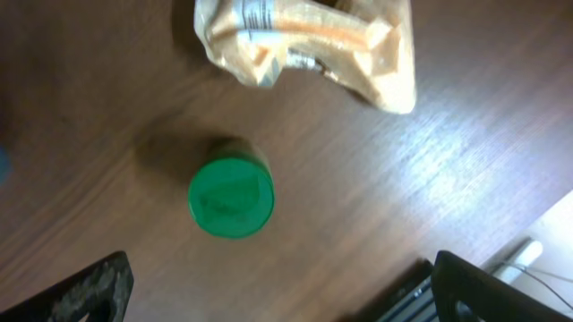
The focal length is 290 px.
**Question:** Please verify whether the lens is less than 5.8 inches from the point at (449,156). Write 1 for yes and 0 for no.
**Answer:** 0

**Question:** please estimate depth for the point at (191,29)
**Answer:** 10.4 inches

**Question:** When you look at this picture and think about how far things are from the camera, which would you say is nearer, the point at (532,272) or the point at (457,125)?
**Answer:** the point at (457,125)

**Question:** depth of the point at (422,258) relative to the point at (19,144), how much more
**Answer:** 2.9 inches

**Question:** If you stretched a string from the point at (73,25) straight to the point at (191,29), how long would it be?
**Answer:** 4.0 inches

